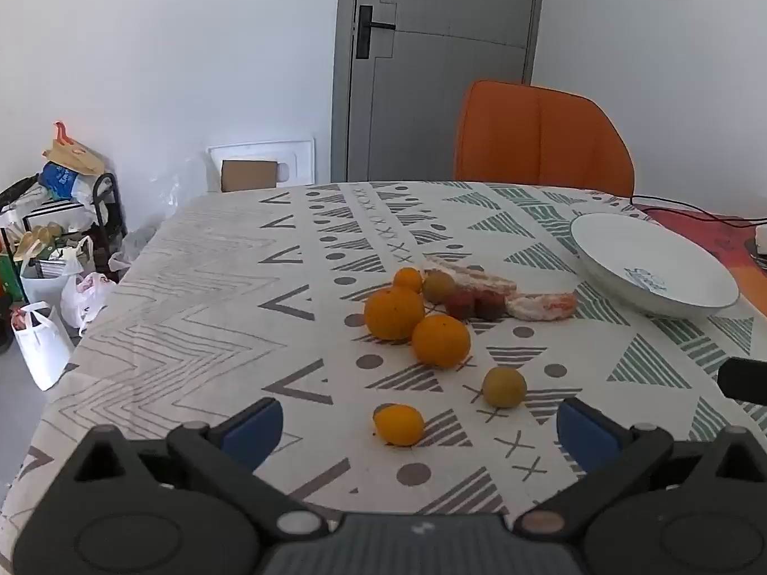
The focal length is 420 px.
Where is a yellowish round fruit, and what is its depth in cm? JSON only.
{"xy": [399, 424], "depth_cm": 22.0}
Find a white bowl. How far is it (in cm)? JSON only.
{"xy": [639, 260], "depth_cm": 44.5}
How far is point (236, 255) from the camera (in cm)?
38.3
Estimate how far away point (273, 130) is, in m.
1.549
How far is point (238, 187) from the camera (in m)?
1.575
